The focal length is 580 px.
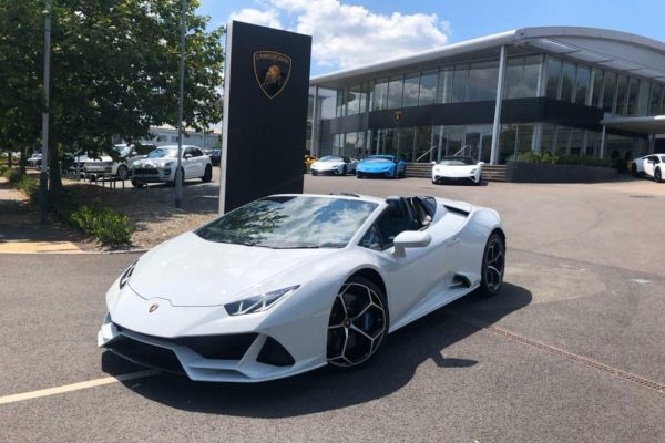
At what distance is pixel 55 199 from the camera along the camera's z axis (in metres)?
13.7

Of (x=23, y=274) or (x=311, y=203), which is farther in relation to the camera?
(x=23, y=274)

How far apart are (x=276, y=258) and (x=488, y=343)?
6.59ft

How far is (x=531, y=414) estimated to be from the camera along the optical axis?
355 centimetres

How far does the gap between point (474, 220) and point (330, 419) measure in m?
3.43

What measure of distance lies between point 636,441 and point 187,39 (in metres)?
17.5

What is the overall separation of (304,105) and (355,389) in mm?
8438

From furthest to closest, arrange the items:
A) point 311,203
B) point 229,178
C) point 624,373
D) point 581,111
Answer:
point 581,111 > point 229,178 > point 311,203 > point 624,373

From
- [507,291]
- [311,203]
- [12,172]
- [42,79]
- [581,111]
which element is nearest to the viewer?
[311,203]

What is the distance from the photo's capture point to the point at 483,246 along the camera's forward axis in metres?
6.20

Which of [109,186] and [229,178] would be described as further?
[109,186]

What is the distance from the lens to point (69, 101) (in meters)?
14.0

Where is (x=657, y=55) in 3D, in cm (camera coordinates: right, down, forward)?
(2072, -1056, 3669)

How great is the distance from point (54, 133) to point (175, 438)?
1296 centimetres

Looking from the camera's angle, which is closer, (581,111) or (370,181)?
(370,181)

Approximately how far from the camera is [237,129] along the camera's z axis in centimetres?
1068

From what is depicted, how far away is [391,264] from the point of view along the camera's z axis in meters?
4.58

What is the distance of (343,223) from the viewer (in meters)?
4.81

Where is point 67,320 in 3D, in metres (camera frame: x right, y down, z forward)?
(-2.39, 0.89, 5.18)

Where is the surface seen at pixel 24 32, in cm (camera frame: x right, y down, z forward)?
(-656, -403, 1228)

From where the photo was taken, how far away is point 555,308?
19.9ft

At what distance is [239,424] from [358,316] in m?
1.19

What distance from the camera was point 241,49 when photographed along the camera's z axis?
10.5 meters
